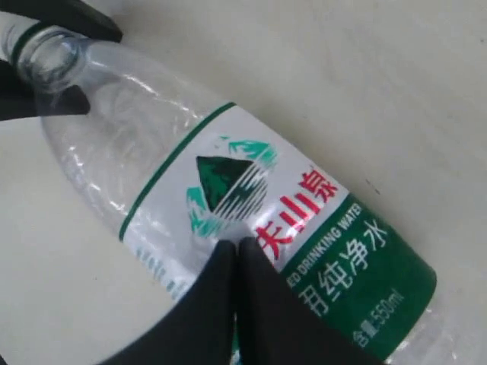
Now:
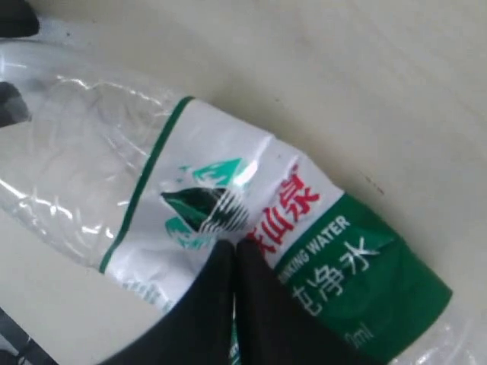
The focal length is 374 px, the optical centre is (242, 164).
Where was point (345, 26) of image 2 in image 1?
[358, 66]
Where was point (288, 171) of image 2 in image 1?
[309, 168]
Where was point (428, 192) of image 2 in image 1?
[414, 191]
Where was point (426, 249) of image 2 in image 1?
[412, 241]
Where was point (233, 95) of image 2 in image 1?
[268, 112]
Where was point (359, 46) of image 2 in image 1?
[367, 80]
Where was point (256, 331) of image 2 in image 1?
on the gripper
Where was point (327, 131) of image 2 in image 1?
[340, 142]
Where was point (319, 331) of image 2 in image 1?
on the gripper
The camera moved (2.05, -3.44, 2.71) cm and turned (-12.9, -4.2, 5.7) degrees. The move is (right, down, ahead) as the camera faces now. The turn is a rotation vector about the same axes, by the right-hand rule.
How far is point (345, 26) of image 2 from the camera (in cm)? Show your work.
Match in image 1: (358, 66)
Lens distortion: small
Corrected for the turn = (358, 66) rotated by (12.9, 4.2, -5.7) degrees = (386, -50)
Shift in y = -50 - 26 = -76 px
Pixels from centre = -50 - 164 = -214 px
Depth = (focal length * move down - pixels from centre * move ahead) / shift = (374 * (-3.44) - (-214) * 2.71) / (-76) = (-1286.56 - (-579.94)) / (-76) = -706.62 / (-76) = 9.3 cm
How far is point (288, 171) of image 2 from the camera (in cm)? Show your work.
Match in image 1: (309, 168)
Lens distortion: small
Corrected for the turn = (309, 168) rotated by (12.9, 4.2, -5.7) degrees = (336, 74)
Shift in y = 74 - 171 = -97 px
Pixels from centre = 74 - 164 = -90 px
Depth = (focal length * move down - pixels from centre * move ahead) / shift = (374 * (-3.44) - (-90) * 2.71) / (-97) = (-1286.56 - (-243.9)) / (-97) = -1042.66 / (-97) = 10.7 cm
